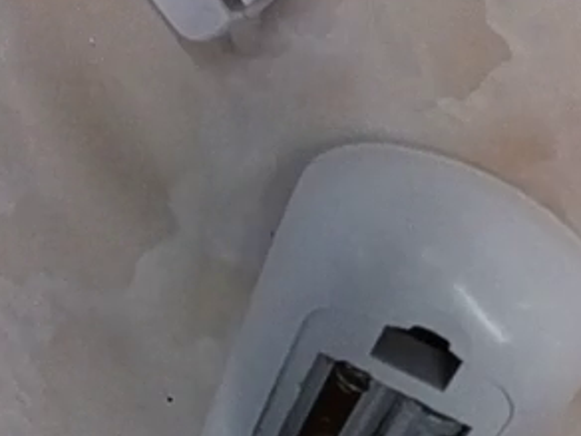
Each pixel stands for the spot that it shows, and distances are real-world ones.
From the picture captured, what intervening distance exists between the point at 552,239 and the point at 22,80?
8.5 centimetres

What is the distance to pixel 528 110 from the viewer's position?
8.6cm

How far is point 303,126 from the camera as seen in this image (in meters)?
0.097

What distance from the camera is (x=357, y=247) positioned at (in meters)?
0.083

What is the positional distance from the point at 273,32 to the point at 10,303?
0.250ft

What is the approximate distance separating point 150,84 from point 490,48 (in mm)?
49

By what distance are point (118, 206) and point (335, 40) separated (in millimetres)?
45

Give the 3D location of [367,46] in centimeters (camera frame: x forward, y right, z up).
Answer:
(9.0, 1.0, 2.2)

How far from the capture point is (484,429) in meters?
0.084

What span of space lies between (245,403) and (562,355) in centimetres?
4.4

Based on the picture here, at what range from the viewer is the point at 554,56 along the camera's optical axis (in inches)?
3.23

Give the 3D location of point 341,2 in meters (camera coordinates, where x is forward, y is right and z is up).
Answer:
(0.089, 0.006, 0.028)

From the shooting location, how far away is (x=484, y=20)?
8.3 centimetres

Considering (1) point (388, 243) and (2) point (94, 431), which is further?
(2) point (94, 431)

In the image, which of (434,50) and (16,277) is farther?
(16,277)

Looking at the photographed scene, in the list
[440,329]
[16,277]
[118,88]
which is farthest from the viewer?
[16,277]

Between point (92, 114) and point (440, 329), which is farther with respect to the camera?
point (92, 114)

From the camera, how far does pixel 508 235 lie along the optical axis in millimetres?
81

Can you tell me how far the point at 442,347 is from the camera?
3.18 inches

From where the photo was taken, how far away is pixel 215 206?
4.20 inches

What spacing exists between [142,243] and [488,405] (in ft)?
0.201

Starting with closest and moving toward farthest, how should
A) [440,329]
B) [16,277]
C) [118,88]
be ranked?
[440,329] → [118,88] → [16,277]

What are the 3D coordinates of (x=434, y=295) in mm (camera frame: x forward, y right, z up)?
(80, 17, -9)
